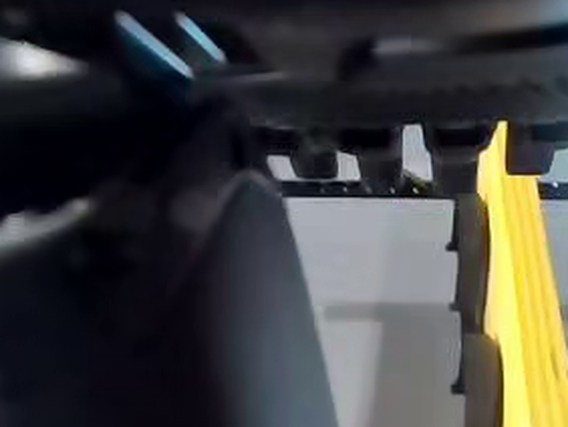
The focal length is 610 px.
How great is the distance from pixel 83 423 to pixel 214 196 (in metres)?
0.021

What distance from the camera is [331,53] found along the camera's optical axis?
60 mm

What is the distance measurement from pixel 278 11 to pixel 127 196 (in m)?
0.021

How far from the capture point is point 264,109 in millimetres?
68

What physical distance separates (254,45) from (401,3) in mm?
15

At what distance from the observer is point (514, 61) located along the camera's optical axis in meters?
0.060

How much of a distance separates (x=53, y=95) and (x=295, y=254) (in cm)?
2.9

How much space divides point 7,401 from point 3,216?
0.83 inches

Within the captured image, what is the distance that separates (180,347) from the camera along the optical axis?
0.049m

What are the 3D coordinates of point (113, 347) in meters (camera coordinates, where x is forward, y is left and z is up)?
(0.047, 0.012, -0.010)

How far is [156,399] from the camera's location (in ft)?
0.158

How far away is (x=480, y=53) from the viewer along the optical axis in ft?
0.193

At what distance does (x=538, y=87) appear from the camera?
6.3 cm

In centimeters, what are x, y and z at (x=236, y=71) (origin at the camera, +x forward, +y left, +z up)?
(6.2, 0.5, 1.4)

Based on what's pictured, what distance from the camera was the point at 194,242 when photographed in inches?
2.00

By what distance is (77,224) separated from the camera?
1.77 inches

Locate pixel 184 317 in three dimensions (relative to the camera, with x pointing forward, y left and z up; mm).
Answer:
(49, 8, -8)
